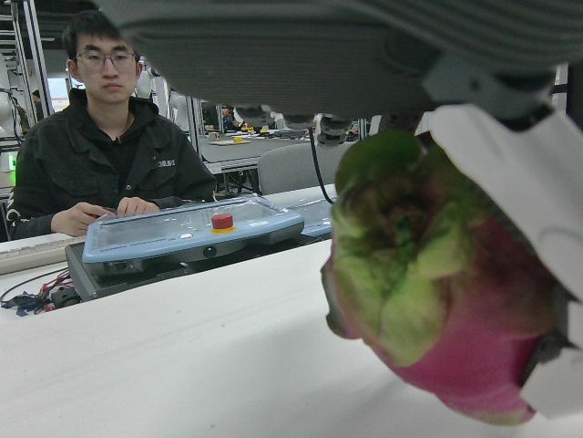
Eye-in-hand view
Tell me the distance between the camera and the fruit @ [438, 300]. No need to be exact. Roughly 11 cm.
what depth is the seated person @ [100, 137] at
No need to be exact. Roughly 119 cm.
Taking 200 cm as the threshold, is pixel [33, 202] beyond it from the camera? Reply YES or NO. NO.
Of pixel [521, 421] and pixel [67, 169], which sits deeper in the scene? Pixel [67, 169].
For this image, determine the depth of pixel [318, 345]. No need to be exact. Roughly 32 cm.
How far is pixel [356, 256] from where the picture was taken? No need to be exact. Roughly 12 cm.
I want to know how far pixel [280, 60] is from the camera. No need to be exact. Roughly 8 cm.
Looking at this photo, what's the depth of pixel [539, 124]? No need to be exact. Roughly 8 cm.
